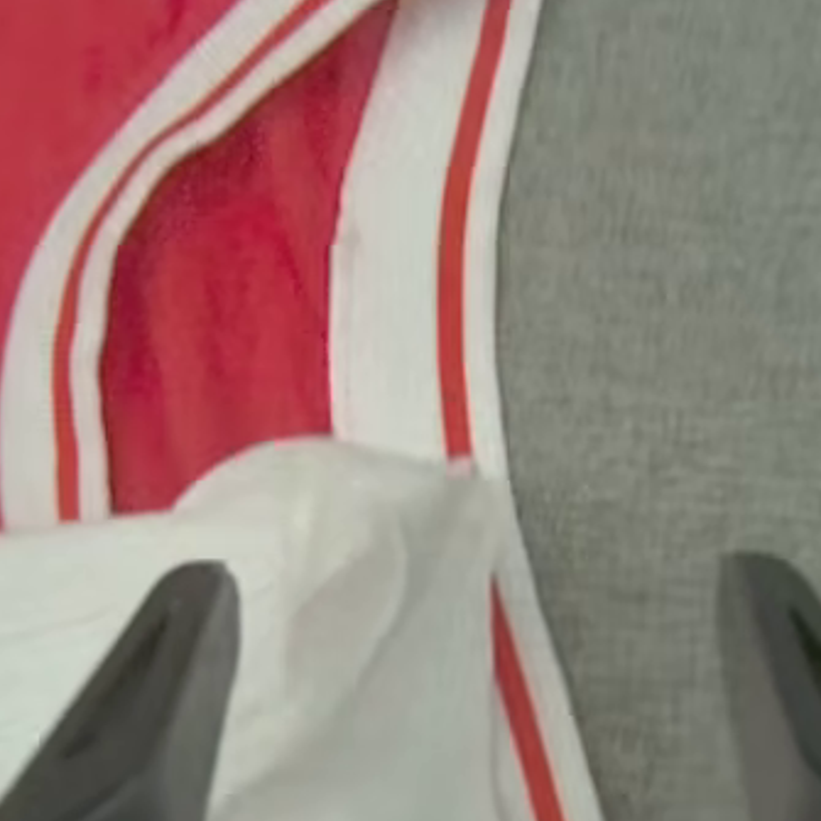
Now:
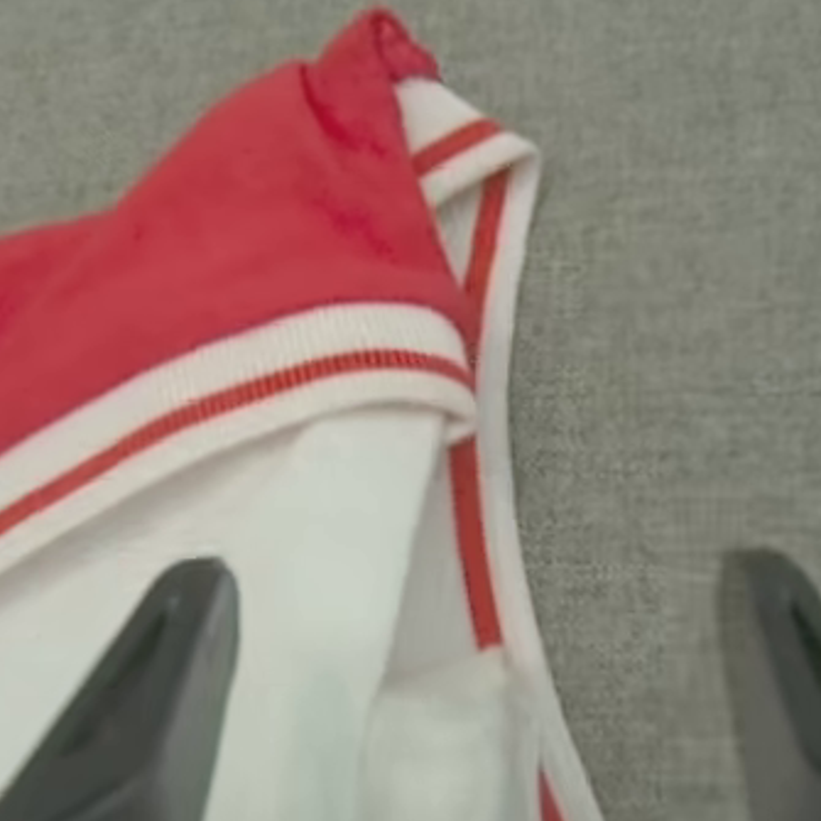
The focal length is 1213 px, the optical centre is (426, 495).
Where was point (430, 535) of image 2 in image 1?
[409, 333]
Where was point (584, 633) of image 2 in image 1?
[546, 439]
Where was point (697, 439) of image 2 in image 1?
[675, 265]
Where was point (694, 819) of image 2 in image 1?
[618, 619]
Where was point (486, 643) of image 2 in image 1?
[456, 458]
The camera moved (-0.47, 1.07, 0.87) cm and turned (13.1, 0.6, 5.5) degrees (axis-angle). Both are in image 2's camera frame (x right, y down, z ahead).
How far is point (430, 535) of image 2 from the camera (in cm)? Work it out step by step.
Same point in image 1: (409, 333)
Lens distortion: small
Corrected for the turn = (409, 333) rotated by (-13.1, -0.6, -5.5) degrees = (394, 614)
Disparity in y = 614 - 535 = 79 px
Pixels from centre = 614 - 495 = 119 px
Depth = (focal length * move down - pixels from centre * move ahead) / disparity = (1213 * 1.07 - 119 * 0.87) / 79 = (1297.91 - 103.53) / 79 = 1194.38 / 79 = 15.1 cm
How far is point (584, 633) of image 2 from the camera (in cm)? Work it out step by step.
Same point in image 1: (546, 439)
Lens distortion: small
Corrected for the turn = (546, 439) rotated by (-13.1, -0.6, -5.5) degrees = (542, 707)
Disparity in y = 707 - 633 = 74 px
Pixels from centre = 707 - 495 = 212 px
Depth = (focal length * move down - pixels from centre * move ahead) / disparity = (1213 * 1.07 - 212 * 0.87) / 74 = (1297.91 - 184.44) / 74 = 1113.47 / 74 = 15.0 cm
